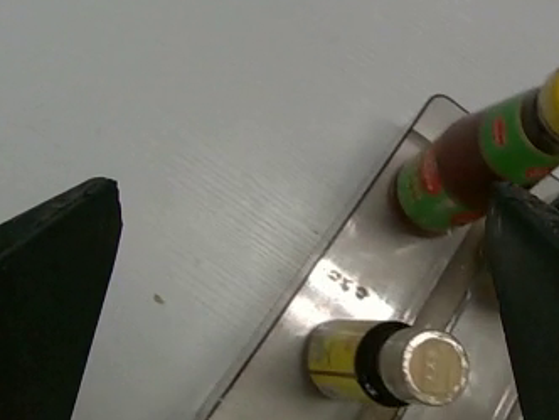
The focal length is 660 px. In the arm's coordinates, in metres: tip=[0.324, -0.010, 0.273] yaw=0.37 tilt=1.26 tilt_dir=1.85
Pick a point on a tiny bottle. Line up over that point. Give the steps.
Tiny bottle: pixel (388, 363)
Spot straight below the gripper: (197, 302)
Gap right in the image ≈ 0.065 m
Gap up in the image ≈ -0.035 m
Image right, in the arm's axes = (cos(yaw), sin(yaw)) = (cos(0.37), sin(0.37)) = (0.932, 0.362)
Image up, in the arm's axes = (-sin(yaw), cos(yaw)) = (-0.362, 0.932)
Move = gap right · image right + gap up · image up = 0.065 · (0.932, 0.362) + (-0.035) · (-0.362, 0.932) = (0.073, -0.009) m
Goal = tip + move = (0.324, -0.010) + (0.073, -0.009) = (0.397, -0.019) m
Length of the move = √(0.073² + (-0.009)²) = 0.074 m
Lined up before the move (within 0.02 m)? 0.074 ≥ 0.02, so no
